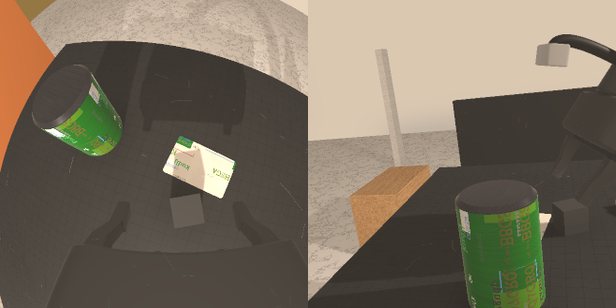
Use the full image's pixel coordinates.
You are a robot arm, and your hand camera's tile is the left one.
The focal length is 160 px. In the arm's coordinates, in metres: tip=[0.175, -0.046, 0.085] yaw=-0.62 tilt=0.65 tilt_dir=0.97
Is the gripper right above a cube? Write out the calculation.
Cube: pixel (186, 210)
Going straight down, the gripper lands at: (180, 206)
Offset right in the picture ≈ 0.005 m
Offset up in the picture ≈ -0.004 m
Picture right, in the arm's axes = (cos(yaw), sin(yaw)) = (cos(-0.62), sin(-0.62)) = (0.814, -0.581)
Picture up, in the arm's axes = (-sin(yaw), cos(yaw)) = (0.581, 0.814)
Move = offset right × picture right + offset up × picture up = 0.005 × (0.814, -0.581) + (-0.004) × (0.581, 0.814) = (0.002, -0.006) m
Goal = tip + move = (0.175, -0.046) + (0.002, -0.006) = (0.177, -0.052) m
Distance to move = √(0.002² + (-0.006)²) = 0.006 m
Lined up (within 0.02 m)? 0.006 < 0.02, so yes
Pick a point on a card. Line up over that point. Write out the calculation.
Card: pixel (199, 167)
Going straight down, the gripper lands at: (180, 206)
Offset right in the picture ≈ 0.025 m
Offset up in the picture ≈ 0.049 m
Picture right, in the arm's axes = (cos(yaw), sin(yaw)) = (cos(-0.62), sin(-0.62)) = (0.814, -0.581)
Picture up, in the arm's axes = (-sin(yaw), cos(yaw)) = (0.581, 0.814)
Move = offset right × picture right + offset up × picture up = 0.025 × (0.814, -0.581) + 0.049 × (0.581, 0.814) = (0.049, 0.025) m
Goal = tip + move = (0.175, -0.046) + (0.049, 0.025) = (0.224, -0.021) m
Distance to move = √(0.049² + 0.025²) = 0.055 m
Lined up before the move (within 0.02 m)? 0.055 ≥ 0.02, so no
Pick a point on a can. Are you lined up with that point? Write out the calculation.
Can: pixel (77, 111)
Going straight down, the gripper lands at: (180, 206)
Offset right in the picture ≈ -0.088 m
Offset up in the picture ≈ 0.076 m
Picture right, in the arm's axes = (cos(yaw), sin(yaw)) = (cos(-0.62), sin(-0.62)) = (0.814, -0.581)
Picture up, in the arm's axes = (-sin(yaw), cos(yaw)) = (0.581, 0.814)
Move = offset right × picture right + offset up × picture up = -0.088 × (0.814, -0.581) + 0.076 × (0.581, 0.814) = (-0.027, 0.113) m
Goal = tip + move = (0.175, -0.046) + (-0.027, 0.113) = (0.148, 0.067) m
Distance to move = √((-0.027)² + 0.113²) = 0.116 m
Lined up (within 0.02 m)? 0.116 ≥ 0.02, so no
